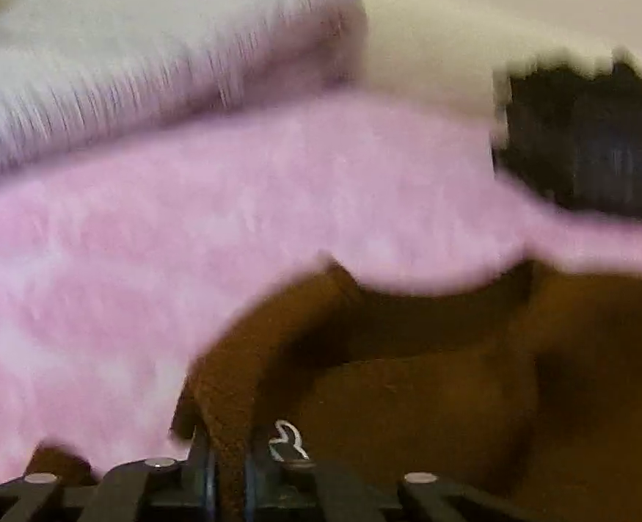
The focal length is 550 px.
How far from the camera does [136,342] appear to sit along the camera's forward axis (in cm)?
34.7

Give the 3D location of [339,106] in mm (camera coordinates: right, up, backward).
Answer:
(41, 298, -1035)

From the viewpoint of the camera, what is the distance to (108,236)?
0.472 meters

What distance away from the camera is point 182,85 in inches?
30.49

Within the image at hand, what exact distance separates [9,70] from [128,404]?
586 millimetres

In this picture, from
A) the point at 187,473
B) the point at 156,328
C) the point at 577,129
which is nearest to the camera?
the point at 187,473

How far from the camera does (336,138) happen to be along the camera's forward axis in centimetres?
85.1

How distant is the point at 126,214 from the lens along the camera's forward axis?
518 mm

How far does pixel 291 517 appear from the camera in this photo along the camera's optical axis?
0.091 m

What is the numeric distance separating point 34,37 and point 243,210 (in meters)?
0.701

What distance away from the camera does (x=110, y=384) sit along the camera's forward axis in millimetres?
305

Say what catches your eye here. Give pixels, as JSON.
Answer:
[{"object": "brown sweater", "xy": [463, 408]}]

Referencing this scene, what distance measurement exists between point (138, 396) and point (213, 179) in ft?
1.221

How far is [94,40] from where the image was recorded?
822 mm

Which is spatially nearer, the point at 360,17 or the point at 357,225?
the point at 357,225

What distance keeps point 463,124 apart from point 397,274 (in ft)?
2.224

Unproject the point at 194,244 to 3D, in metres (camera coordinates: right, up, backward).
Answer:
(-0.112, 0.016, -0.480)

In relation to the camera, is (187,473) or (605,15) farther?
(605,15)
